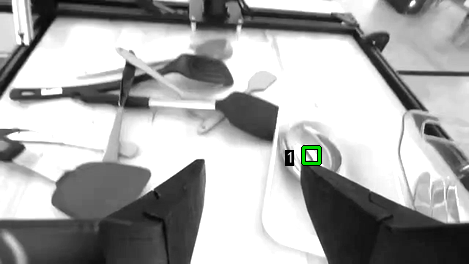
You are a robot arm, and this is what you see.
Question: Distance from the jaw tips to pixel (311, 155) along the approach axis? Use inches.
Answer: 7.7

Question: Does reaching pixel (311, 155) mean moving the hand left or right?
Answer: right

